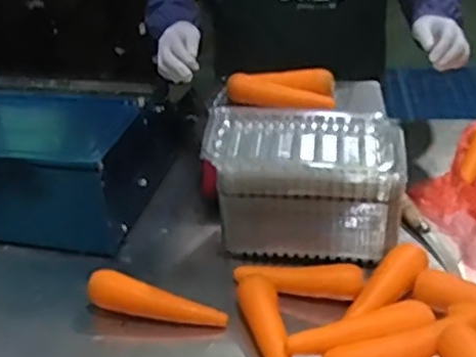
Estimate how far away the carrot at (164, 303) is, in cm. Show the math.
Edge pixels: (87, 281), (225, 327)
True size ≈ 18.8 cm
Size in the image = √((225 − 87)² + (327 − 281)²) = 145 px
Focal length ≈ 670 px
Depth = focal length × true size ÷ size in the image = 670 × 18.8 ÷ 145 = 86.9 cm
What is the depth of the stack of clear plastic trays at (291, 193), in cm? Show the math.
Edge pixels: (200, 158), (405, 158)
True size ≈ 29.1 cm
Size in the image = 405 − 200 = 205 px
Depth = focal length × true size ÷ size in the image = 670 × 29.1 ÷ 205 = 95.1 cm
